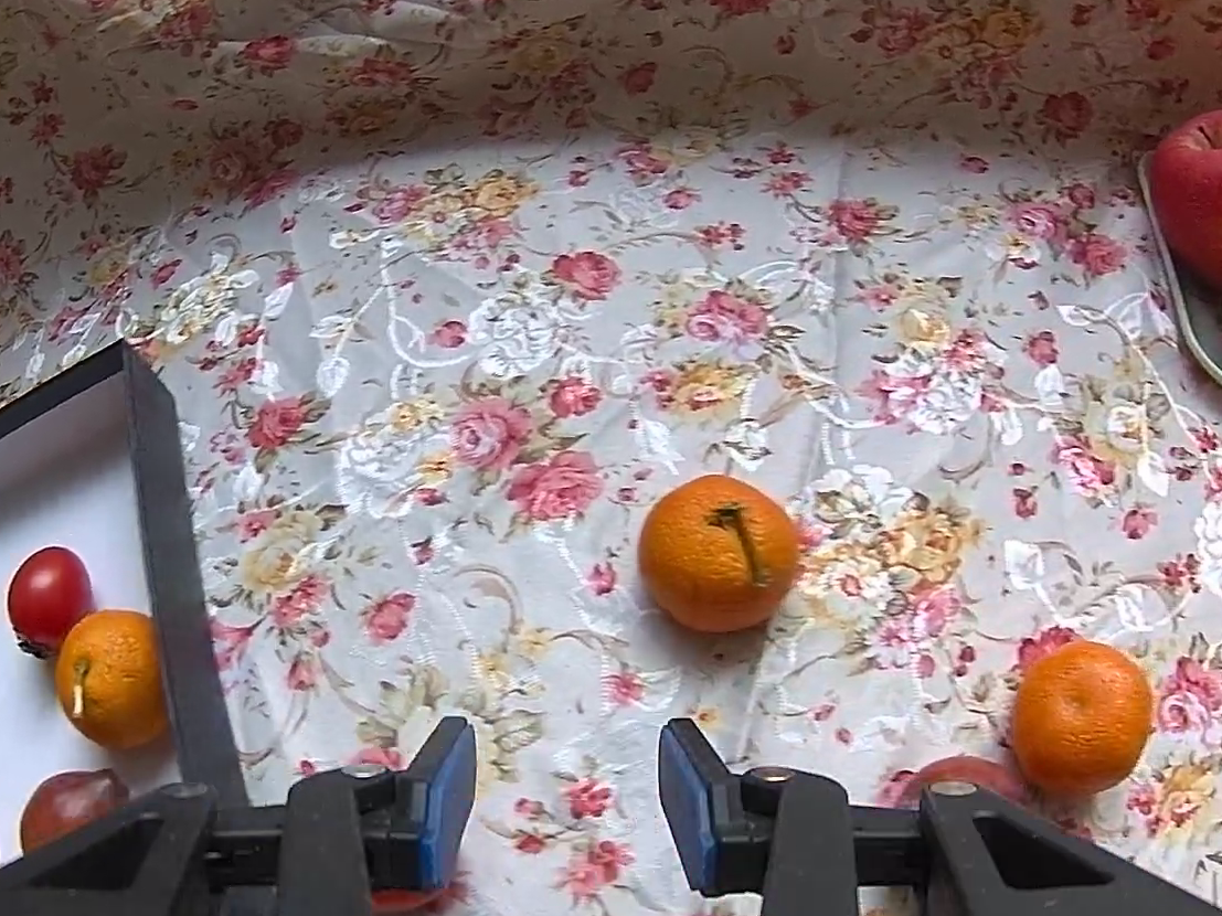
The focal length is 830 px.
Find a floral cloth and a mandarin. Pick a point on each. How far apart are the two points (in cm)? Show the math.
Floral cloth: pixel (508, 177), depth: about 32.6 cm
Mandarin: pixel (716, 545), depth: about 20.8 cm
Difference in the image plane: about 16.7 cm
Depth difference = 32.6 - 20.8 = 11.8 cm
Total distance = sqrt(difference in the image plane^2 + depth difference^2) = sqrt(16.7^2 + 11.8^2) = 20.4 cm
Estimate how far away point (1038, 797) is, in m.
0.194
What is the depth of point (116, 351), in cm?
25.5
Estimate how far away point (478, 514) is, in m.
0.255
